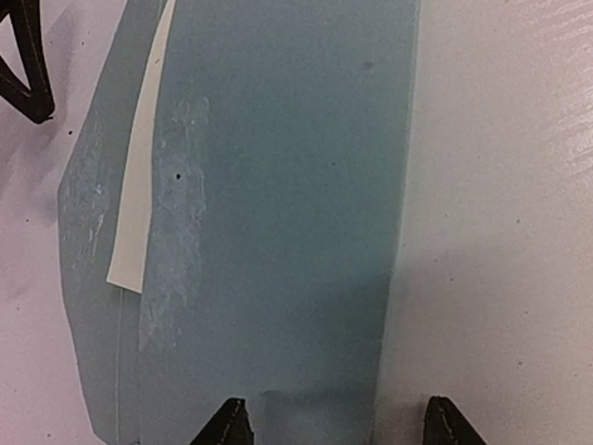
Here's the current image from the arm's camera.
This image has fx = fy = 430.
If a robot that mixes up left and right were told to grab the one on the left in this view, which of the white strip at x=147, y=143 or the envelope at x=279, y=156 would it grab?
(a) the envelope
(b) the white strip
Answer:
(a) the envelope
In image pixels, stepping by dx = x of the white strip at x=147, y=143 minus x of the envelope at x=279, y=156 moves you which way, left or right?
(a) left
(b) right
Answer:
(a) left
